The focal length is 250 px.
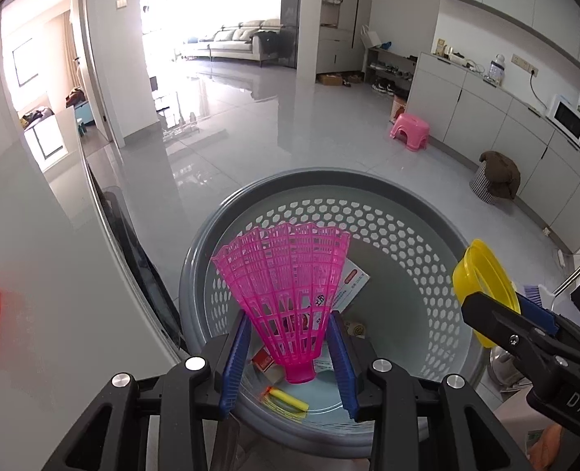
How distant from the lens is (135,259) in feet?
1.763

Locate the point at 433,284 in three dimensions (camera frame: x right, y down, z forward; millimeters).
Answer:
(161, 53, 247)

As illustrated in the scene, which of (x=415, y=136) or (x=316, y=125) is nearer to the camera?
(x=415, y=136)

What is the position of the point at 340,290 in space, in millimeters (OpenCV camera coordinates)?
(62, 67, 301)

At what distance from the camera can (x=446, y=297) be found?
223mm

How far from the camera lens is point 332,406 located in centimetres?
31.2

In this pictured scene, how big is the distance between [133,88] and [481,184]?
2.847m

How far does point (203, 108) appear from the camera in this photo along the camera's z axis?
89.86 inches

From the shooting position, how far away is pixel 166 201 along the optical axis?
1.313m

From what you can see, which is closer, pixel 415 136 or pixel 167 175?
pixel 167 175

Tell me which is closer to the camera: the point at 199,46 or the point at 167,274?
the point at 167,274

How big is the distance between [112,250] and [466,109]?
2325mm

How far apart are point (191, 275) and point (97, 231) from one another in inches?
4.01

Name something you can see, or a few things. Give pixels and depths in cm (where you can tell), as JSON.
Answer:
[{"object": "white table", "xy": [42, 209]}, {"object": "pink stool", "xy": [411, 131], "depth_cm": 177.6}, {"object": "covered checked bin", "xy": [495, 176], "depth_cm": 132.4}, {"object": "grey perforated waste basket", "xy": [413, 242], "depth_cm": 26.6}, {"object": "yellow stick", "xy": [289, 400], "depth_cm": 31.5}, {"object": "pink plastic shuttlecock", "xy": [289, 283], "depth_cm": 10.0}]

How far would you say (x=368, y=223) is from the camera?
0.965 ft

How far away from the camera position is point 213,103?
7.824ft

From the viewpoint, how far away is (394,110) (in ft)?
7.200

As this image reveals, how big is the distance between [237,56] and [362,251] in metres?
4.869
